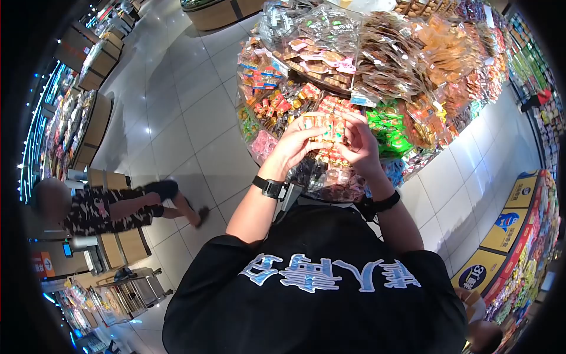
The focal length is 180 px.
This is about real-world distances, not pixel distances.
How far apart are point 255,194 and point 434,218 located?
192.7 centimetres

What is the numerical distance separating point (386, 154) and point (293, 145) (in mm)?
472

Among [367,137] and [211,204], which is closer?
[367,137]

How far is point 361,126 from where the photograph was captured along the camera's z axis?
0.341 meters

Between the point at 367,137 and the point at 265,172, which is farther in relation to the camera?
the point at 265,172

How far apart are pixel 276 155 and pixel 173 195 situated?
1.201m

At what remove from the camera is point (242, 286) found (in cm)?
20.6

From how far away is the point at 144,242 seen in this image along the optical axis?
149.0 cm

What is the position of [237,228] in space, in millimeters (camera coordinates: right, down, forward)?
(-121, 111, 362)

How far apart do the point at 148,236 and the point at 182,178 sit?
2.857 feet

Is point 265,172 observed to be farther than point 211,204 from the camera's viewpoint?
No

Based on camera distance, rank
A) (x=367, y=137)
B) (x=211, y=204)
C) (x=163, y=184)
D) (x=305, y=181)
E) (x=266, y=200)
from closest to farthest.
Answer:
(x=367, y=137) → (x=266, y=200) → (x=305, y=181) → (x=163, y=184) → (x=211, y=204)

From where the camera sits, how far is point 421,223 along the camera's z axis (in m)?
1.488

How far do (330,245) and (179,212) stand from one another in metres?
1.436

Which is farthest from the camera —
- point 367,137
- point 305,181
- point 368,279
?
point 305,181

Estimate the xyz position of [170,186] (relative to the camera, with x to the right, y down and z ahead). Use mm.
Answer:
(-917, 76, 1118)

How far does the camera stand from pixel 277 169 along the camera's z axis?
38.3 cm

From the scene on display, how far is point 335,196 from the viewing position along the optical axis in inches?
34.75

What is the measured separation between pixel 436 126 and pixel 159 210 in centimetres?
181.1

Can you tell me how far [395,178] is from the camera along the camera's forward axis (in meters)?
0.841

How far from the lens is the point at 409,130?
62.4cm

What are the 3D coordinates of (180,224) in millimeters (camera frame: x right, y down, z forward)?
(-1097, 468, 1456)

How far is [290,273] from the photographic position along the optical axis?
230 millimetres
